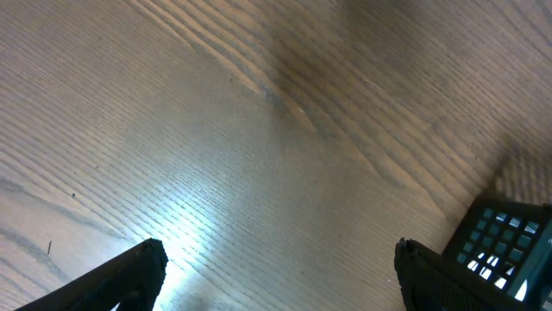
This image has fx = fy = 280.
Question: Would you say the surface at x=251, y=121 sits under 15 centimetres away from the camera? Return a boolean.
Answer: False

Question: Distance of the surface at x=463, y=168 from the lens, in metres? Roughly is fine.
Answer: 0.28 metres.

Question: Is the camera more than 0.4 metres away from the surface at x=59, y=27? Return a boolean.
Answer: False

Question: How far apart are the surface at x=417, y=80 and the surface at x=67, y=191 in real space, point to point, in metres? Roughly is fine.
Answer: 0.34 metres.

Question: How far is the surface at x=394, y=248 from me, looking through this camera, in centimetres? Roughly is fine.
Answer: 28 centimetres.

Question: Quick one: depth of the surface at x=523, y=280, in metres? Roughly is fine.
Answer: 0.21 metres.

